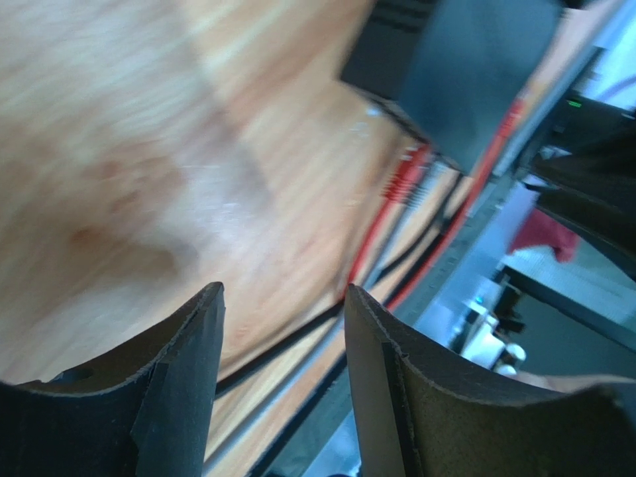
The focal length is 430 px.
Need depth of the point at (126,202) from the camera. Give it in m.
0.113
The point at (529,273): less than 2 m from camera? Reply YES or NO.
NO
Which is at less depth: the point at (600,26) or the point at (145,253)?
point at (145,253)
